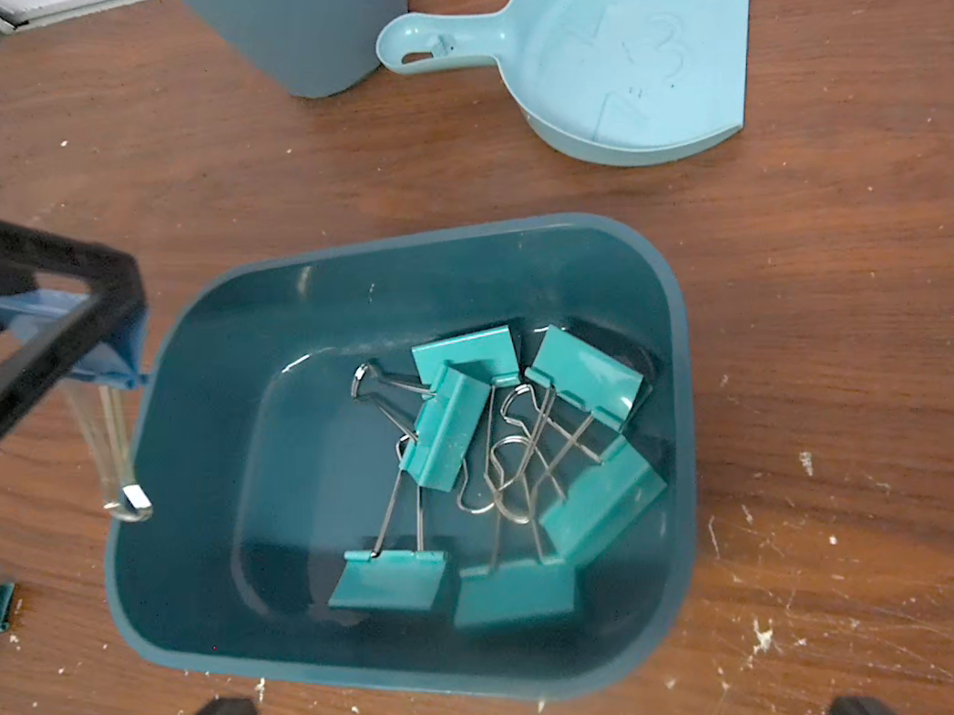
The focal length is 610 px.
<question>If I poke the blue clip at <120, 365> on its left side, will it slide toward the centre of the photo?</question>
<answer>yes</answer>
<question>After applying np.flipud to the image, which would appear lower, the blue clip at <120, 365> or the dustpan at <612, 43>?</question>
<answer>the dustpan</answer>
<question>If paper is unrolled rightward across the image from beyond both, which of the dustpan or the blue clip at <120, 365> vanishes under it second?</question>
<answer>the dustpan</answer>
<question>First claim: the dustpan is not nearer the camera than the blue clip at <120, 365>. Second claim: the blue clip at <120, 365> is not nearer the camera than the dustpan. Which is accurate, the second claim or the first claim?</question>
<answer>the first claim</answer>
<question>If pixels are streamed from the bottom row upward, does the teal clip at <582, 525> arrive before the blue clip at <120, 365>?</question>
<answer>yes</answer>
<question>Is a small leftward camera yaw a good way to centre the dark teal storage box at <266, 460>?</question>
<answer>yes</answer>
